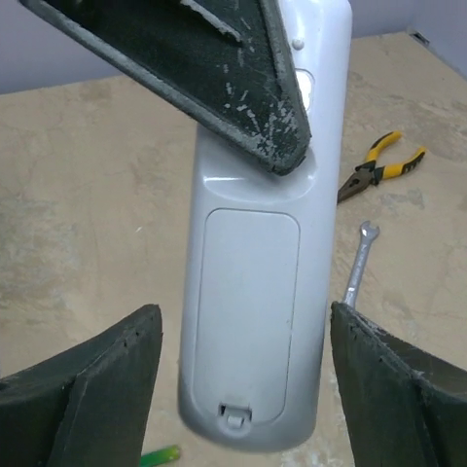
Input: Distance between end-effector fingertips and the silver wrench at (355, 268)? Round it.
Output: 12 inches
